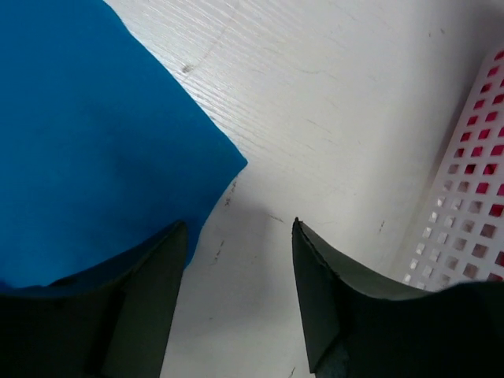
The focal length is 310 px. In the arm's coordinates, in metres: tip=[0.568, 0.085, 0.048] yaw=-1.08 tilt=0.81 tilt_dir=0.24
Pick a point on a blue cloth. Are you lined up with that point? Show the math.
Blue cloth: at (113, 157)
Spot straight below the gripper: (228, 216)
Gap right in the picture ~ -0.060 m
Gap up in the picture ~ 0.034 m
Picture right, in the arm's axes = (cos(yaw), sin(yaw)) = (cos(-1.08), sin(-1.08)) = (0.471, -0.882)
Picture up, in the arm's axes = (-sin(yaw), cos(yaw)) = (0.882, 0.471)
Move = gap right * picture right + gap up * picture up = -0.060 * (0.471, -0.882) + 0.034 * (0.882, 0.471) = (0.002, 0.069) m
Target = tip + move = (0.568, 0.085) + (0.002, 0.069) = (0.570, 0.154) m
Distance to move = sqrt(0.002**2 + 0.069**2) = 0.069 m
Lined up (within 0.02 m)? 0.069 >= 0.02, so no
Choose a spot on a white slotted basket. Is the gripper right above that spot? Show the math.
White slotted basket: at (457, 247)
Spot straight below the gripper: (228, 216)
Gap right in the picture ~ 0.116 m
Gap up in the picture ~ -0.012 m
Picture right, in the arm's axes = (cos(yaw), sin(yaw)) = (cos(-1.08), sin(-1.08)) = (0.471, -0.882)
Picture up, in the arm's axes = (-sin(yaw), cos(yaw)) = (0.882, 0.471)
Move = gap right * picture right + gap up * picture up = 0.116 * (0.471, -0.882) + (-0.012) * (0.882, 0.471) = (0.044, -0.108) m
Target = tip + move = (0.568, 0.085) + (0.044, -0.108) = (0.612, -0.023) m
Distance to move = sqrt(0.044**2 + (-0.108)**2) = 0.117 m
Lined up (within 0.02 m)? 0.117 >= 0.02, so no
